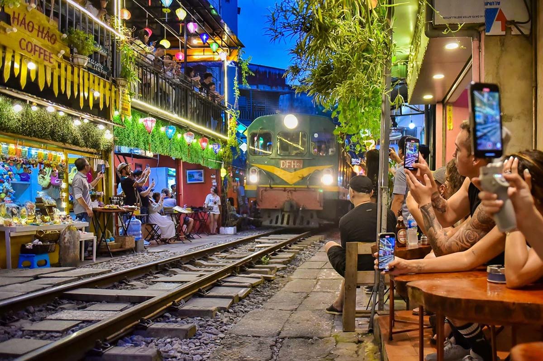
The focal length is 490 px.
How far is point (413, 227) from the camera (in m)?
4.031
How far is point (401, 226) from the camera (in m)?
3.947
